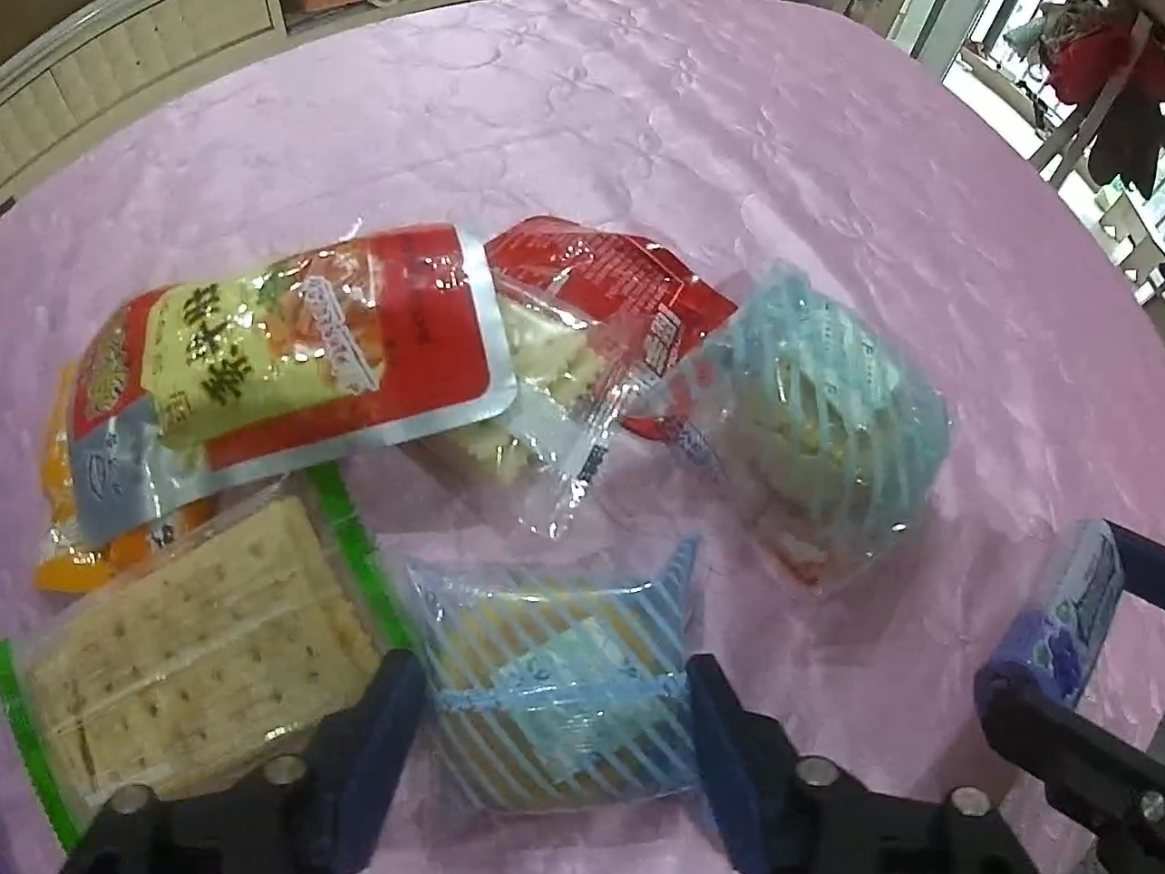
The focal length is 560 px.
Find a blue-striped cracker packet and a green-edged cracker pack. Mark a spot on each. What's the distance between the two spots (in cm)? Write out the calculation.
Blue-striped cracker packet: pixel (557, 688), depth ≈ 10.9 cm
Green-edged cracker pack: pixel (194, 679), depth ≈ 11.0 cm
Gap across the image ≈ 8.7 cm
Depth gap = 11.0 − 10.9 = 0.1 cm
Straight-line distance = √(gap across the image² + depth gap²) = √(8.7² + 0.1²) = 8.7 cm
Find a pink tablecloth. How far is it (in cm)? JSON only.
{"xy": [720, 180], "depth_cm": 19.2}
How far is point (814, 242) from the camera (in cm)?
18.3
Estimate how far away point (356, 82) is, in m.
0.21
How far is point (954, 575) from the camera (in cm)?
14.2
